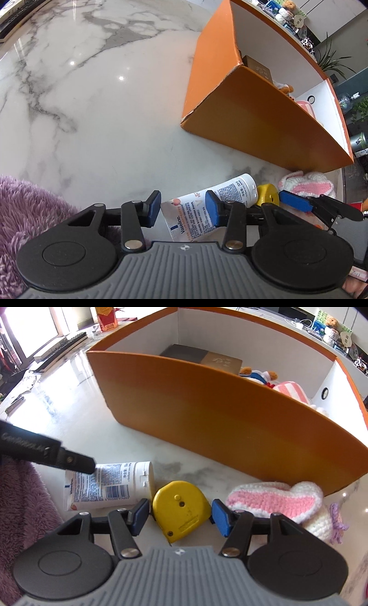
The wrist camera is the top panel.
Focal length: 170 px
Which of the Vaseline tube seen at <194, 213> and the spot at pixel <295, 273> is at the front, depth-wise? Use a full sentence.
Comparing the Vaseline tube seen at <194, 213> and the spot at pixel <295, 273>, the smaller distance from the camera belongs to the spot at pixel <295, 273>.
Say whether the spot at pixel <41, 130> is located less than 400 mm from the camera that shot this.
Yep.
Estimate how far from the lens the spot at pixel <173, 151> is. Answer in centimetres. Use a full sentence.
Relative to the camera, the spot at pixel <173, 151> sits at a depth of 19.8 cm.
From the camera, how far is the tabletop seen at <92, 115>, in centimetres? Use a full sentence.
In camera coordinates, the tabletop seen at <92, 115> has a depth of 17.2 cm.
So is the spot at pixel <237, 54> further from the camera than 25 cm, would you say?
Nope.
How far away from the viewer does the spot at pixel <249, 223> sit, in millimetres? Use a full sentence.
Seen from the camera, the spot at pixel <249, 223> lies at a depth of 92 mm.
